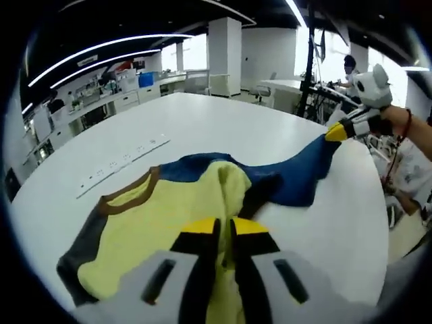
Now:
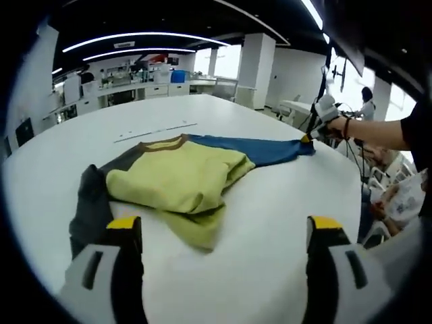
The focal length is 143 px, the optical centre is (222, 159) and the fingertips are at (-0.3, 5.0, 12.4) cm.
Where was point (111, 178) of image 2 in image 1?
[82, 283]
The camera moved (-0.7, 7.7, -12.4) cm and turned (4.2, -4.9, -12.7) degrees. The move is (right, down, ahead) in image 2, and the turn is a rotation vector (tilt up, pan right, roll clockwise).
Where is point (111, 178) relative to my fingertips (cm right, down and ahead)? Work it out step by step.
Match in image 1: (82, 283)
Lens distortion: too large to triangulate
Depth ≈ 17.8 cm
Right of the camera ≈ -18.1 cm
Down from the camera ≈ 3.1 cm
From the fingertips = (right, down, depth) - fingertips = (-18.1, 3.1, 17.8) - (-0.3, 5.0, 12.4) = (-17.8, -1.9, 5.4) cm
Between the fingers? no
